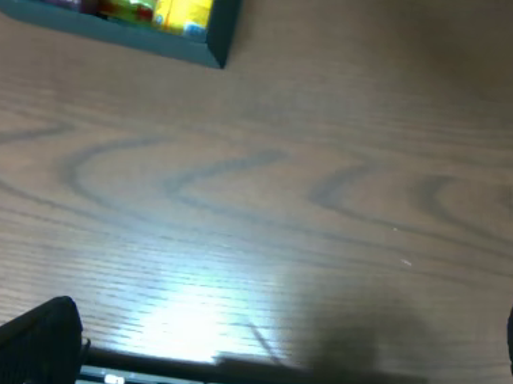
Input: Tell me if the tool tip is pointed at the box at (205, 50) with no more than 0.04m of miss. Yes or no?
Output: no
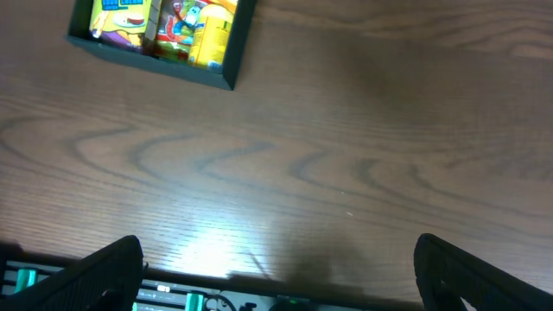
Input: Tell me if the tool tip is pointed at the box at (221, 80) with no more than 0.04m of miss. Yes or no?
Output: no
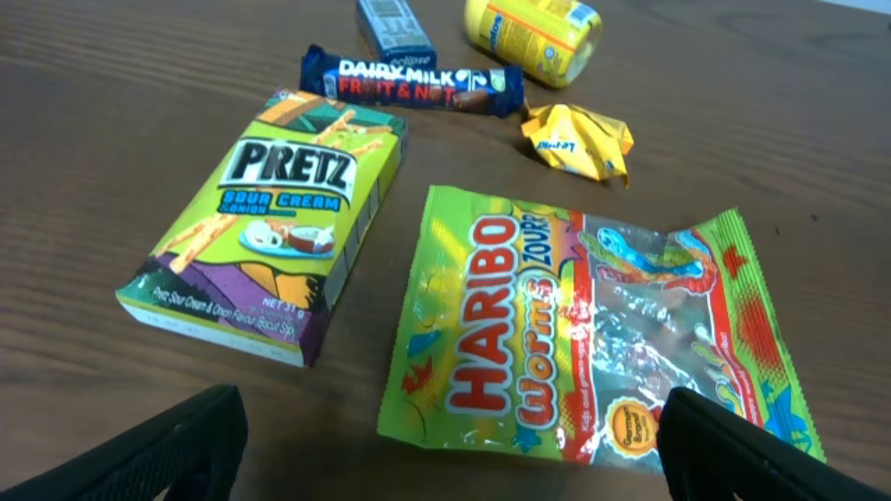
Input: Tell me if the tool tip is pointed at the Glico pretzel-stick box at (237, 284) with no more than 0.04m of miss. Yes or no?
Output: no
